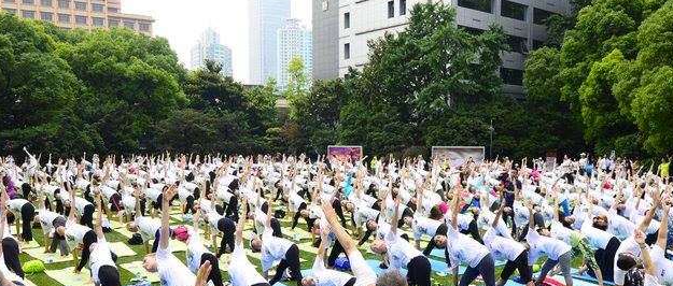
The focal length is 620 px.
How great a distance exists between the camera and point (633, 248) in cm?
880

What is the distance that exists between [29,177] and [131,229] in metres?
12.3

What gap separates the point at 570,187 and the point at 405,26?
3181 centimetres

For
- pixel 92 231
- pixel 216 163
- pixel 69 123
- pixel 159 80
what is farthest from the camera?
pixel 159 80

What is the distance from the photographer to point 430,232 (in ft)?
38.2

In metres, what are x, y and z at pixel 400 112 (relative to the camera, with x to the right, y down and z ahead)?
(4.14, -1.93, 39.66)

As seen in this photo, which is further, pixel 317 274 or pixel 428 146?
pixel 428 146

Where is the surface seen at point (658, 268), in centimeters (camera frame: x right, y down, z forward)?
(408, 159, 755)

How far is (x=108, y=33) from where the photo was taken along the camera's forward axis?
51.7m

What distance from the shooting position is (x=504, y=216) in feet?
49.8

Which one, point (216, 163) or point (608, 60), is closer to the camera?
point (216, 163)

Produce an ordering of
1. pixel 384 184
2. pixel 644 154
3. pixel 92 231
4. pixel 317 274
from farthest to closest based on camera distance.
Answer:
pixel 644 154, pixel 384 184, pixel 92 231, pixel 317 274

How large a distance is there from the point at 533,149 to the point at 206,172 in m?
22.6

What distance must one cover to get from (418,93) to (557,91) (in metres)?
8.61

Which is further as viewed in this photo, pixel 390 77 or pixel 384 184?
pixel 390 77

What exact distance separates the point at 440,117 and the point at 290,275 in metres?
28.6

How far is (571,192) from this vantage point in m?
17.0

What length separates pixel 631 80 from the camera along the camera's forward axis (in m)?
28.3

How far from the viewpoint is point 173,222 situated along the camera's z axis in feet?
63.2

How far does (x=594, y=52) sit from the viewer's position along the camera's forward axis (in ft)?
117

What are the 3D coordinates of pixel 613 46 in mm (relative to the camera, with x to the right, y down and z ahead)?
(15061, -5210, 33209)

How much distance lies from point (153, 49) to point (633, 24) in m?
38.1

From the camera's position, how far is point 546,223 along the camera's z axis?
13.7m
